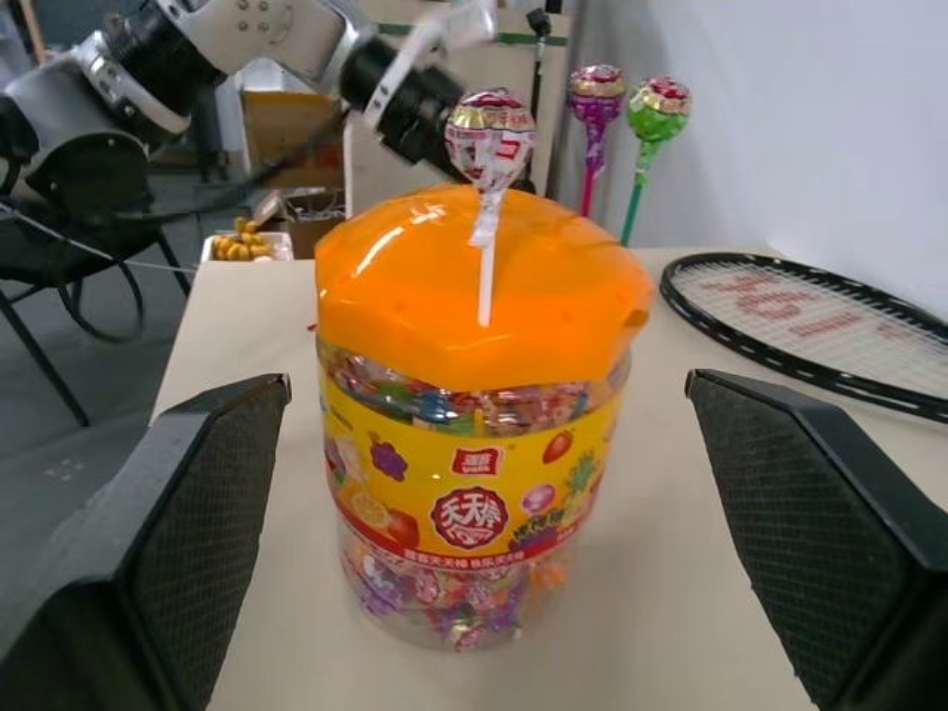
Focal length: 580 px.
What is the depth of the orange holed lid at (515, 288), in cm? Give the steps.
Real size ≈ 13.6 cm
Edges: (317, 288), (652, 288)
Size in pixels = 652 - 317 = 335 px
Depth = focal length · real size / size in pixels = 580 · 13.6 / 335 = 23.5 cm
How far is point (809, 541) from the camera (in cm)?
7.0
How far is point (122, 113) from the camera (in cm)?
33.6
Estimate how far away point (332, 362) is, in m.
0.24
